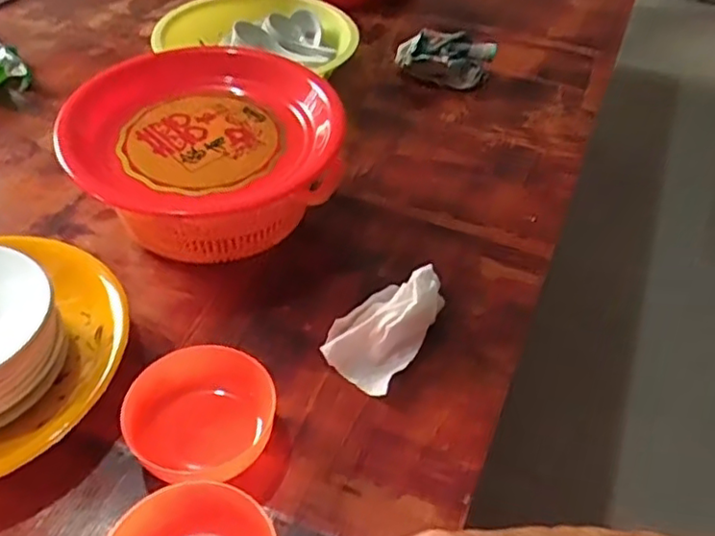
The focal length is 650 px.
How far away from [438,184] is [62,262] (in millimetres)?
383

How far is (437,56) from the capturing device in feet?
2.778

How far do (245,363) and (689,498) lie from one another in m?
1.830

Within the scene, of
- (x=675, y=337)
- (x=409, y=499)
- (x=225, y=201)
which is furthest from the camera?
(x=675, y=337)

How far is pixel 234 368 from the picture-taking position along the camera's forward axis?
48.8 centimetres

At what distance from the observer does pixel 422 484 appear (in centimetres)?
46.2

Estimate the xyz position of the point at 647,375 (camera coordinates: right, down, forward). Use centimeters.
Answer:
(82.2, 30.4, 184.4)

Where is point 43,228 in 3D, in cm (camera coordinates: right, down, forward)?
(-31.1, -4.0, 64.4)

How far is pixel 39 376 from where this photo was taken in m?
0.475

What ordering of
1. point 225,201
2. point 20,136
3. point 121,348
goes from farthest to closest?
1. point 20,136
2. point 225,201
3. point 121,348

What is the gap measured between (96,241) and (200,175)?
129mm

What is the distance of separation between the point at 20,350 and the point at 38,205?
0.250 m

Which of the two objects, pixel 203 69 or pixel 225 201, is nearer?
pixel 225 201

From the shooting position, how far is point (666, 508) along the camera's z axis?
1.863m

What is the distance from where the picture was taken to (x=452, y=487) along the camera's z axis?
1.513ft

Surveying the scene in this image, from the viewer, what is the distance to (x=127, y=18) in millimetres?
983

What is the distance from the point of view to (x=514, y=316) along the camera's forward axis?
58.9 centimetres

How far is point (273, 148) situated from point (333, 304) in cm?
16.1

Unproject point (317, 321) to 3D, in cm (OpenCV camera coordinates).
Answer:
(-3.5, 4.7, 56.7)

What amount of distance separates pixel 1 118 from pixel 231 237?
41.7cm

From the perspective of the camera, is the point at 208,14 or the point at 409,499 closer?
the point at 409,499

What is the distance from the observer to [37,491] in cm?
46.1

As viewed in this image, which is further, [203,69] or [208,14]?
[208,14]
